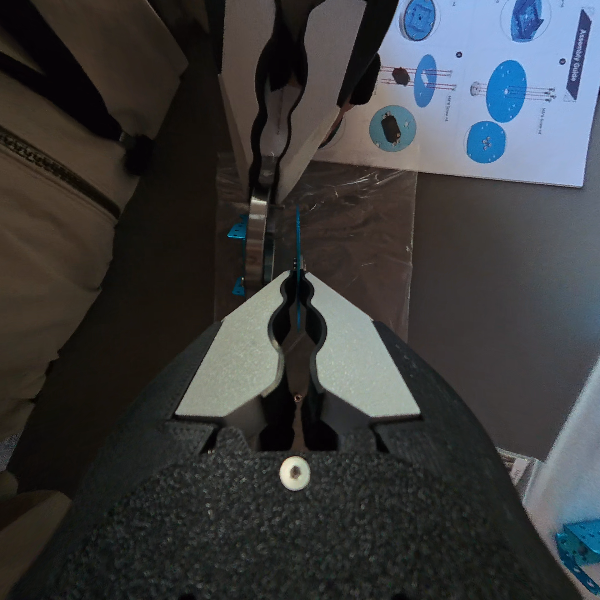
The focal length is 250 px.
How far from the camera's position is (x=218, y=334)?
89mm

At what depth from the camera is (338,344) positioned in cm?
8.5

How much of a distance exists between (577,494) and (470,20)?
16.44 inches

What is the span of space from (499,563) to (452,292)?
216 millimetres

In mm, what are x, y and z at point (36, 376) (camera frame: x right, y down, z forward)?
(-228, 66, 218)

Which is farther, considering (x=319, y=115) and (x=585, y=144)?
(x=585, y=144)

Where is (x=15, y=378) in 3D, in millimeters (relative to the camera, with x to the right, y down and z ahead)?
(-212, 58, 187)

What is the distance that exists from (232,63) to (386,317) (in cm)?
20.1

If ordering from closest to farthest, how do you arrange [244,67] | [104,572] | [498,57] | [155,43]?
[104,572] → [244,67] → [155,43] → [498,57]

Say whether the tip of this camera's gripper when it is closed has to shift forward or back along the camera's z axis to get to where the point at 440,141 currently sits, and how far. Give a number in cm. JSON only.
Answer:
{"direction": "forward", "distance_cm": 6.7}

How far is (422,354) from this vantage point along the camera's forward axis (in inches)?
8.85

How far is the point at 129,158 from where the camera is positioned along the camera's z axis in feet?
0.664

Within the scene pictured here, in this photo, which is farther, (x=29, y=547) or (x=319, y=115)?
(x=29, y=547)

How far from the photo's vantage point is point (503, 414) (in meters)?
0.223

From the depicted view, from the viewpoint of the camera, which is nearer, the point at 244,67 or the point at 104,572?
the point at 104,572

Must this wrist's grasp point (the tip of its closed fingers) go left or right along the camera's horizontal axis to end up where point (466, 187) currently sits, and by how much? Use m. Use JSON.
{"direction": "right", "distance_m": 0.147}

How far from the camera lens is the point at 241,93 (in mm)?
133

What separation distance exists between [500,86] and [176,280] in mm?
330

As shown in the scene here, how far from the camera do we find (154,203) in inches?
9.06

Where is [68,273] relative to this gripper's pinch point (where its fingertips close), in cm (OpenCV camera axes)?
(-16.3, -0.4, 2.6)

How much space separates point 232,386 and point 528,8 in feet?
1.211

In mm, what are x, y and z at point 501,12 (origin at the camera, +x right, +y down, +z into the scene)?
(170, -243, 212)

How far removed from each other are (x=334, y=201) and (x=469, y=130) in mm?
130

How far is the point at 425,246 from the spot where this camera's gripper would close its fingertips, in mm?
136

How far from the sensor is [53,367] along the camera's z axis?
23.6 cm

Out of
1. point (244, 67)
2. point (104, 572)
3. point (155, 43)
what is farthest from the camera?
point (155, 43)

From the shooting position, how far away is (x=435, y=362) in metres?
0.225
